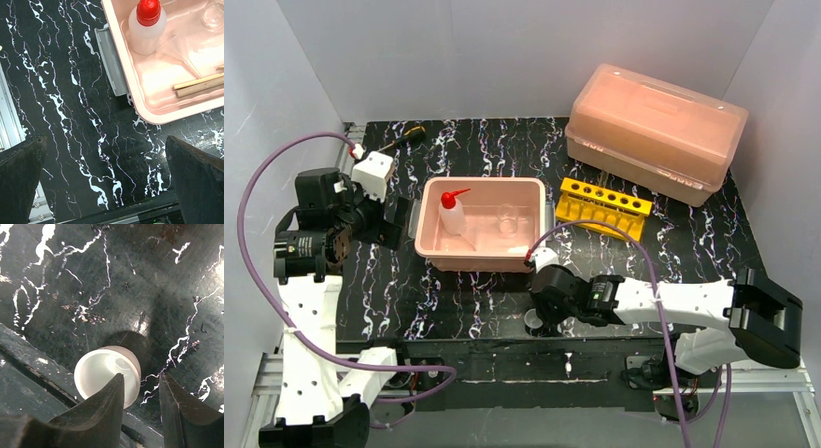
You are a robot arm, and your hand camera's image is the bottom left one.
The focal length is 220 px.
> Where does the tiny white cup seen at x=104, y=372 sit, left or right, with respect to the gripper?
left
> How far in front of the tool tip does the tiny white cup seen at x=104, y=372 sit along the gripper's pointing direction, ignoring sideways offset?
0.01 meters
